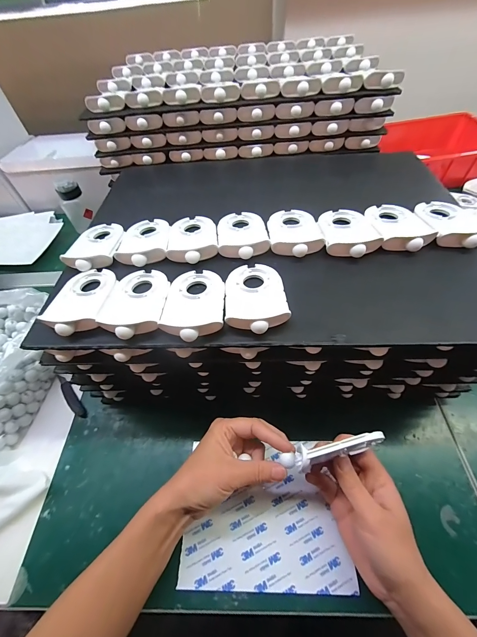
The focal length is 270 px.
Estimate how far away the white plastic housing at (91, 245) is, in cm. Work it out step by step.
Endpoints: (119, 225), (77, 269)
Actual size ≈ 7.4 cm
Size in pixels = sqrt((119 - 77)^2 + (269 - 225)^2) = 61 px
Depth = focal length * actual size / size in pixels = 270 * 7.4 / 61 = 32.8 cm
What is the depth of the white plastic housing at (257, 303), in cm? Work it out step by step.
Endpoints: (257, 264), (257, 334)
Actual size ≈ 6.8 cm
Size in pixels = 334 - 264 = 70 px
Depth = focal length * actual size / size in pixels = 270 * 6.8 / 70 = 26.2 cm
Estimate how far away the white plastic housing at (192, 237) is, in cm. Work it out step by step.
Endpoints: (168, 240), (217, 240)
Actual size ≈ 5.9 cm
Size in pixels = 217 - 168 = 49 px
Depth = focal length * actual size / size in pixels = 270 * 5.9 / 49 = 32.5 cm
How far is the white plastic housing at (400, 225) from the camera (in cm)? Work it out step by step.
Endpoints: (369, 207), (420, 249)
Actual size ≈ 7.6 cm
Size in pixels = sqrt((420 - 369)^2 + (249 - 207)^2) = 66 px
Depth = focal length * actual size / size in pixels = 270 * 7.6 / 66 = 31.1 cm
